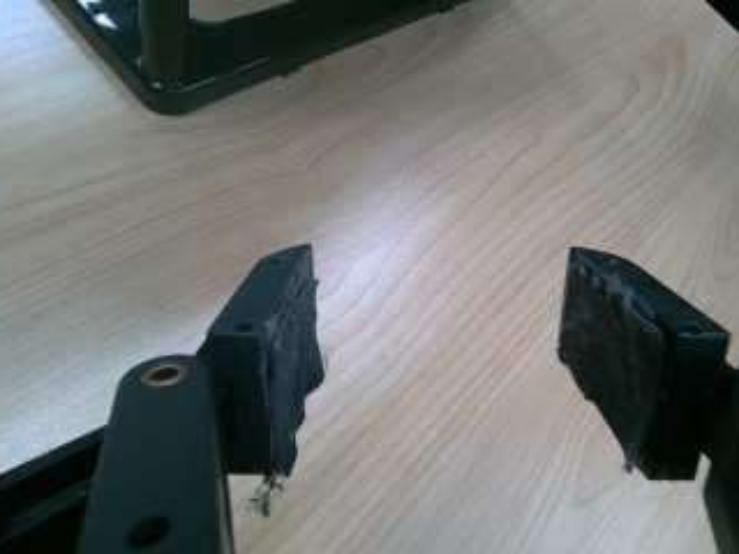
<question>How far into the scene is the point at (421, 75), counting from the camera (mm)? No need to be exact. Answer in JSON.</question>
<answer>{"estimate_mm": 276}</answer>
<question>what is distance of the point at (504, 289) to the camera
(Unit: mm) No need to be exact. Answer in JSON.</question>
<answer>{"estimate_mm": 228}</answer>
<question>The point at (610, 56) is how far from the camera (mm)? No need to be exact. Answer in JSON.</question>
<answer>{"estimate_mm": 355}</answer>
